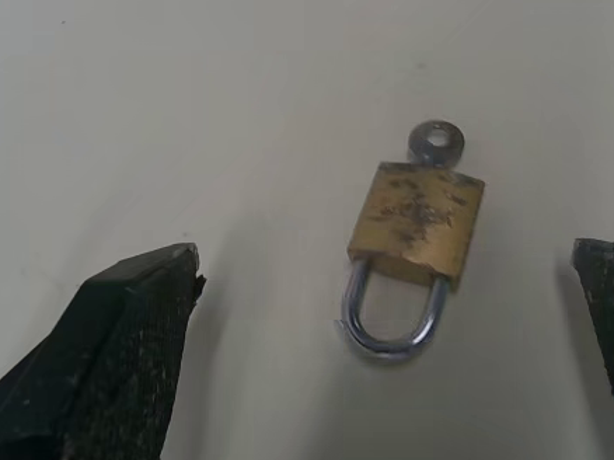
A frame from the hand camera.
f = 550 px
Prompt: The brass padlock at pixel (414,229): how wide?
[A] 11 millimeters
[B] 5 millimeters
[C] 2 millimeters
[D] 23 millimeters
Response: [D]

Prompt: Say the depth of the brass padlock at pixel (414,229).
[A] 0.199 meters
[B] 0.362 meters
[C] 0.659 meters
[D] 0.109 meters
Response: [D]

